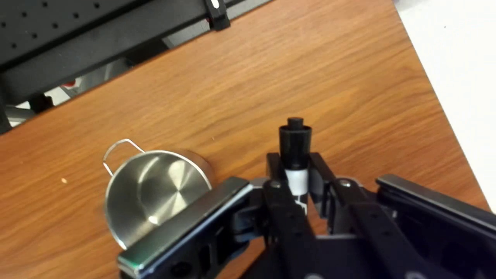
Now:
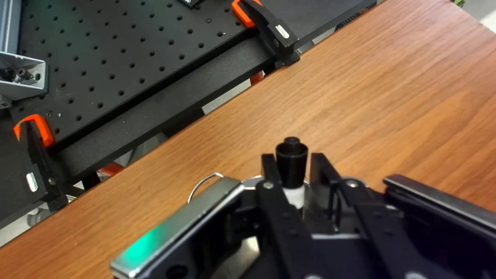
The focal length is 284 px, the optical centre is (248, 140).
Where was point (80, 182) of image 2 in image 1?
[25, 102]
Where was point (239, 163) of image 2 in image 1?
[160, 118]
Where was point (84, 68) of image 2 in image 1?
out of view
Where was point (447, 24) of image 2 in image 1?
[372, 16]
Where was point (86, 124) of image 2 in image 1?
[21, 54]
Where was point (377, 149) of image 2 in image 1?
[273, 125]
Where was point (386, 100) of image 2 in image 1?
[293, 84]
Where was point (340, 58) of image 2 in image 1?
[267, 33]
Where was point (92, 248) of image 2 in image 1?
[36, 167]
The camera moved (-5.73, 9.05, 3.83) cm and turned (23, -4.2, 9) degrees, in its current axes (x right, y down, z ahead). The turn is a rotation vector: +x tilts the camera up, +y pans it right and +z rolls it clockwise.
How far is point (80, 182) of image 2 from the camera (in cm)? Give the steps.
In image 1: (25, 102)
Lens distortion: small
With the camera's turn undone = (25, 102) rotated by (-23, 4.2, -9) degrees = (52, 251)
Shift in y = 251 − 182 = 69 px
Pixels from centre = 251 − 140 = 111 px
Depth = (focal length × move down − pixels from centre × move ahead) ÷ shift = (284 × 9.05 − 111 × 3.83) ÷ 69 = (2570.2 − 425.13) ÷ 69 = 2145.07 ÷ 69 = 31.1 cm
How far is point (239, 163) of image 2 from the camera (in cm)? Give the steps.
In image 1: (160, 118)
Lens distortion: small
With the camera's turn undone = (160, 118) rotated by (-23, 4.2, -9) degrees = (185, 248)
Shift in y = 248 − 163 = 85 px
Pixels from centre = 248 − 140 = 108 px
Depth = (focal length × move down − pixels from centre × move ahead) ÷ shift = (284 × 9.05 − 108 × 3.83) ÷ 85 = (2570.2 − 413.64) ÷ 85 = 2156.56 ÷ 85 = 25.4 cm
